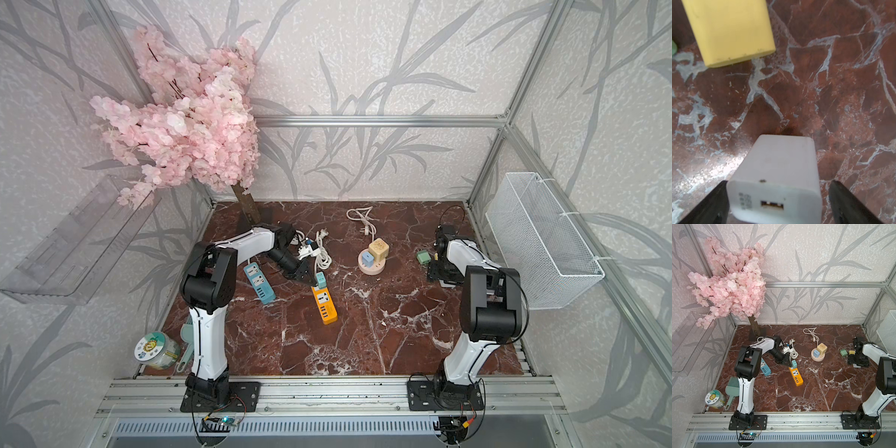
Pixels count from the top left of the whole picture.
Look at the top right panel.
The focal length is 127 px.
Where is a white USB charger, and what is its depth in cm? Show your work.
Location: (775, 176)
Edge pixels: (728, 180), (819, 180)
Size in pixels = 819 - 728 = 91 px
Actual size ≈ 4.8 cm
Distance = focal length × actual size / size in pixels = 127 × 4.8 / 91 = 6.7 cm
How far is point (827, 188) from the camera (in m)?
0.15
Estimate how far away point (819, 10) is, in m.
0.10
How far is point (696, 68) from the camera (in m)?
0.09
